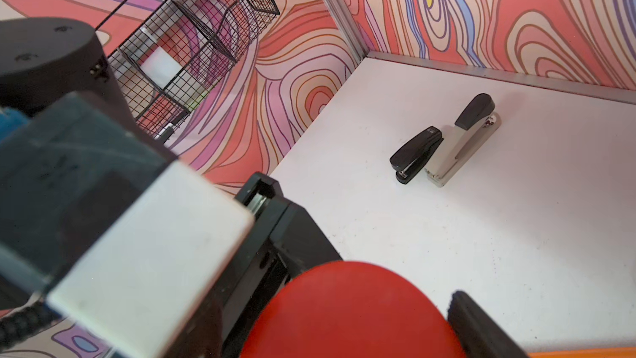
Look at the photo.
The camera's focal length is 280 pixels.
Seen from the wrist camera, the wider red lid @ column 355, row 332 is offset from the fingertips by 0.004 m right.
